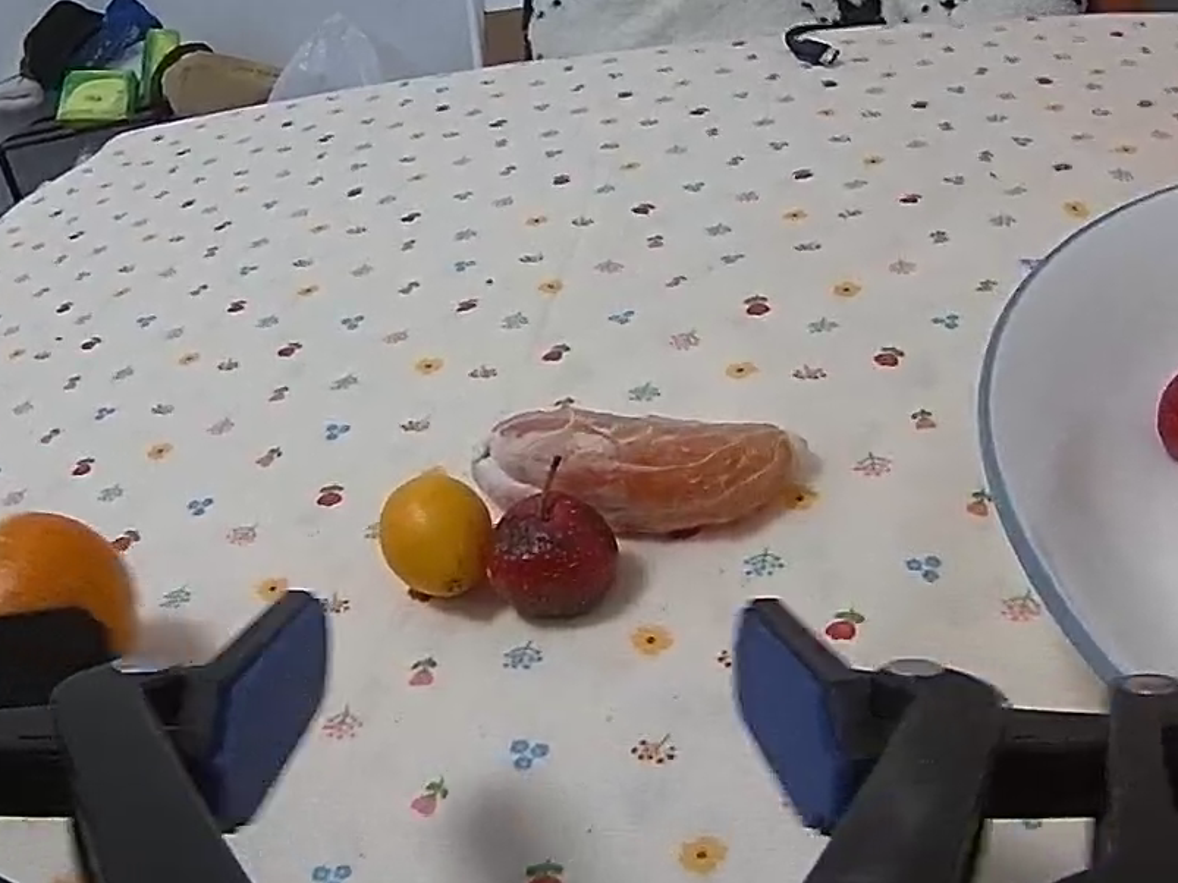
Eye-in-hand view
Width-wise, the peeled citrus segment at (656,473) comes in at 2.4 cm.
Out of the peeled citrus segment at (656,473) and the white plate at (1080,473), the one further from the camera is the peeled citrus segment.
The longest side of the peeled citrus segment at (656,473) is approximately 6.9 cm.
